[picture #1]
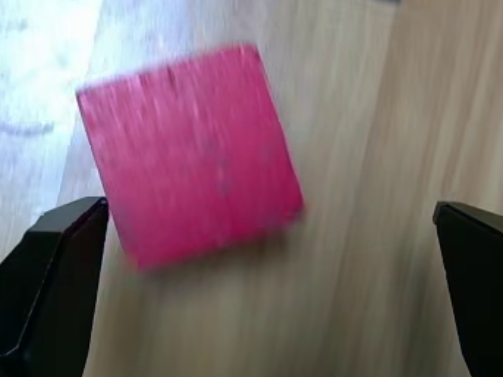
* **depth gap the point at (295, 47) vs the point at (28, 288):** 7 cm
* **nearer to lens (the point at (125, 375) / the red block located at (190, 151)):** the red block located at (190, 151)
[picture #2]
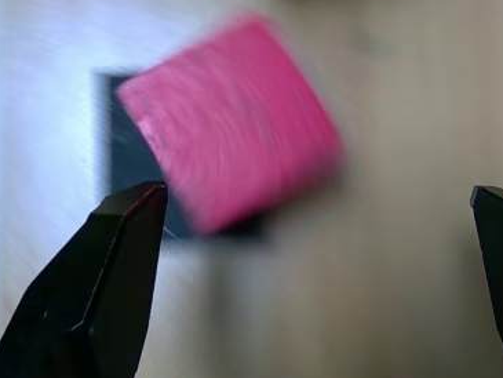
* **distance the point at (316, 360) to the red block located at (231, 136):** 7 cm
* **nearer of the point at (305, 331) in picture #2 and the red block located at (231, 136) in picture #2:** the red block located at (231, 136) in picture #2
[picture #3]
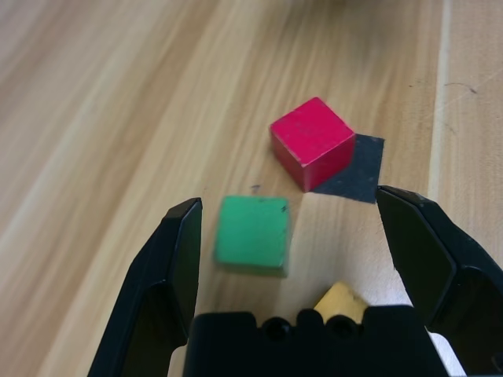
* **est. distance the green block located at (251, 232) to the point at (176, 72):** 19 cm
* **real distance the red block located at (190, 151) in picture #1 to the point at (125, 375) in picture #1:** 7 cm
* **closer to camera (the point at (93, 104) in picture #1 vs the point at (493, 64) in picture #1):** the point at (93, 104) in picture #1
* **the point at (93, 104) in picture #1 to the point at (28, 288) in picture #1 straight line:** 4 cm
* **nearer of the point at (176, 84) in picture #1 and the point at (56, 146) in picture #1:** the point at (176, 84) in picture #1
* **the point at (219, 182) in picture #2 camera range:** 13 cm
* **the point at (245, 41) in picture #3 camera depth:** 29 cm
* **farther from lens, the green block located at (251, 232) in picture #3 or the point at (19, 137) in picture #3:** the point at (19, 137) in picture #3
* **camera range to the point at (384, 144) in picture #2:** 17 cm
